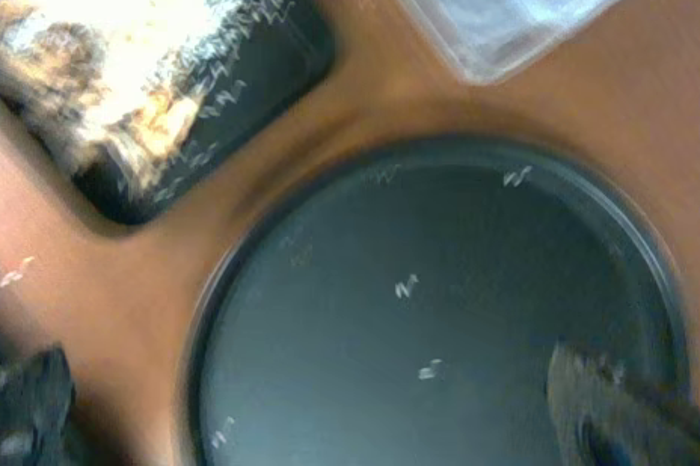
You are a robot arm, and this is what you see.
**How distant is the small black tray at column 267, row 74 from the gripper fingertips?
Options: 12.1 cm | 25.7 cm**
25.7 cm

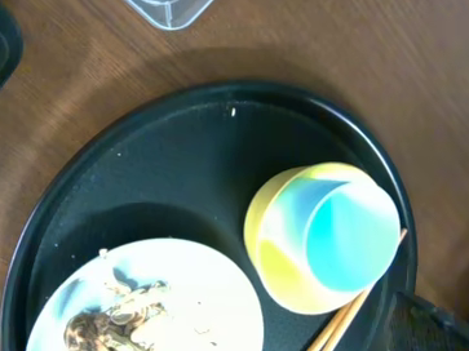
**How distant is the light-blue cup at column 339, row 227 from the gripper fingertips?
Options: 43.1 cm | 26.2 cm**
26.2 cm

